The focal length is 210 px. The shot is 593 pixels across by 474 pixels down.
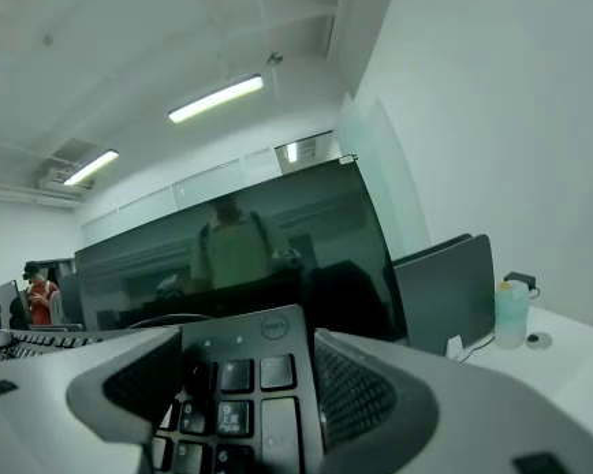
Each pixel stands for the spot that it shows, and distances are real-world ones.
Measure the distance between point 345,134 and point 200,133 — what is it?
6.695ft

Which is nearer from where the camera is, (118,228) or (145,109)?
(145,109)

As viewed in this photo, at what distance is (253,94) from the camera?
8.440 ft

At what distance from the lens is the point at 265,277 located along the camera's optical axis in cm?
29.5

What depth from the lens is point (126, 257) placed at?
292mm

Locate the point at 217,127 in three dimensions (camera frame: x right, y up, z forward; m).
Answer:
(-1.081, 1.595, 2.582)

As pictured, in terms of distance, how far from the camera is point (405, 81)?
140.0 centimetres

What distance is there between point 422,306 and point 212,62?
3127 mm

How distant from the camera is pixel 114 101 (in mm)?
1612

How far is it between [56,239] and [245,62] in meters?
4.328

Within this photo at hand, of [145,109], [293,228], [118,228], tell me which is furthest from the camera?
[118,228]

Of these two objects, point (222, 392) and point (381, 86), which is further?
point (381, 86)

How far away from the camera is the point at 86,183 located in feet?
7.944

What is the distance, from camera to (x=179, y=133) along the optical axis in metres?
2.546

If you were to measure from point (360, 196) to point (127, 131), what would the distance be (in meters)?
3.951

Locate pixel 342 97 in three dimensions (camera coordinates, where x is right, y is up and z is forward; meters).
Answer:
(0.728, 1.952, 2.621)

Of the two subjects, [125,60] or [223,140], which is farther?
[223,140]

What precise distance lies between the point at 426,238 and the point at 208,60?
3.165 metres

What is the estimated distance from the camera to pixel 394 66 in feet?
4.683

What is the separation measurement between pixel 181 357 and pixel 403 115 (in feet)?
7.020

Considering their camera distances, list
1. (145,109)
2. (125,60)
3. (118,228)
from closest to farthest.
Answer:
(125,60) < (145,109) < (118,228)

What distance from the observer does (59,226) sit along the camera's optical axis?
2.162 meters

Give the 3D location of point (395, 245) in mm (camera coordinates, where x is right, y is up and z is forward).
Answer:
(1123, -97, 2312)
